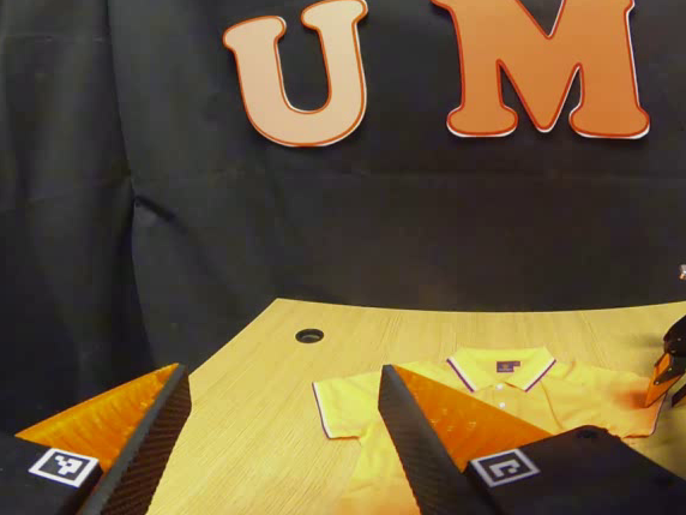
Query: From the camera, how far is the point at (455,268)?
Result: 73.9 centimeters
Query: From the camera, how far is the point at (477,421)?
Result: 11.0 centimeters
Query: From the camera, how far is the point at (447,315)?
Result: 77.0 centimeters
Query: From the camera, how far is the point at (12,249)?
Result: 49.7 centimeters
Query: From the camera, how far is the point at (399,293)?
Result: 81.4 centimeters
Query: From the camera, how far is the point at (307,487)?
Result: 38.9 centimeters
